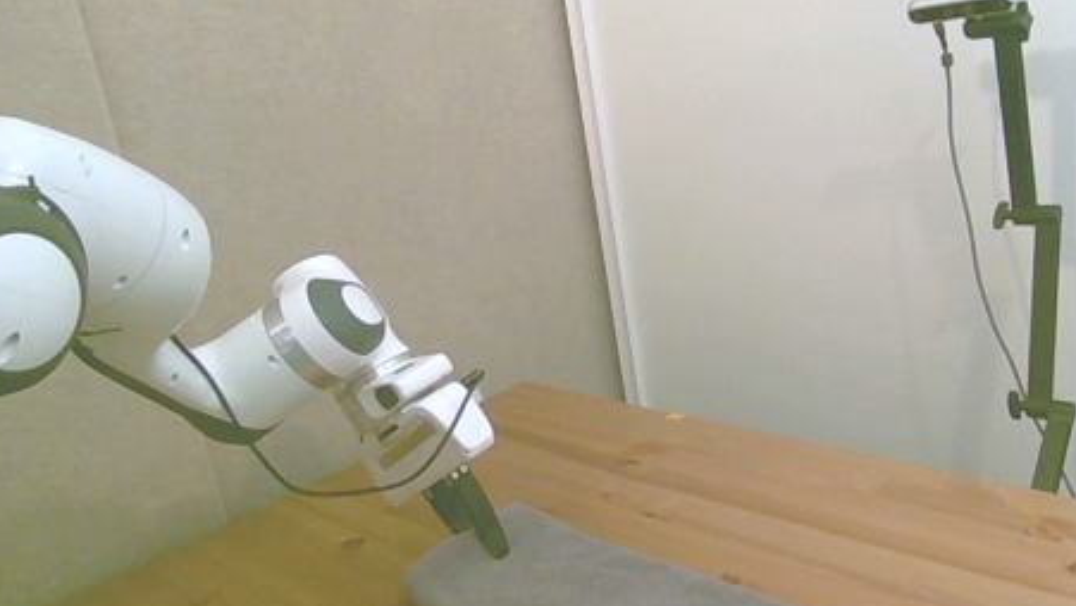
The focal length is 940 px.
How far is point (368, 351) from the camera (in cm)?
86.2
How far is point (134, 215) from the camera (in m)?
0.603
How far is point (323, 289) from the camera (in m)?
0.841
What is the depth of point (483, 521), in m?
0.932
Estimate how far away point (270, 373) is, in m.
0.825
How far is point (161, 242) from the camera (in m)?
0.620
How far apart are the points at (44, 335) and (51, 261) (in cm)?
3.8
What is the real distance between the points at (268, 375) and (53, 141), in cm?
30.8
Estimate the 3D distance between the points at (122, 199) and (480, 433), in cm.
38.8
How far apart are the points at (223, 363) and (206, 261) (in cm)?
19.5
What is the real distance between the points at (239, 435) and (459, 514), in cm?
23.0
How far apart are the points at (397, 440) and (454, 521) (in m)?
0.101
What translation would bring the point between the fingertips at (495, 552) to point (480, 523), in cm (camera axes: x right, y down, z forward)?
-1.0, -3.5, -2.3
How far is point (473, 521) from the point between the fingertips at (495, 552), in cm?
4.6
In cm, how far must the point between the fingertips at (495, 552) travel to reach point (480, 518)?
4.6
